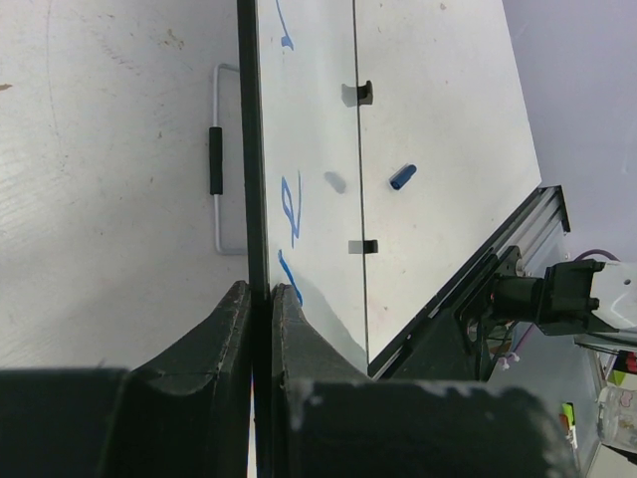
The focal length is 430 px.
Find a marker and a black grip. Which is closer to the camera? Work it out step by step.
Marker: at (400, 178), depth ≈ 48.2 cm
Black grip: at (215, 131), depth ≈ 33.8 cm
Comparison: 33.8 < 48.2
Answer: black grip
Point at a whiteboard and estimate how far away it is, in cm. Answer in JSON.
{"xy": [307, 29], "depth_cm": 19.1}
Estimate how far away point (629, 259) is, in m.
0.744
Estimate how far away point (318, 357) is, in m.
0.084
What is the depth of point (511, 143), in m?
0.667
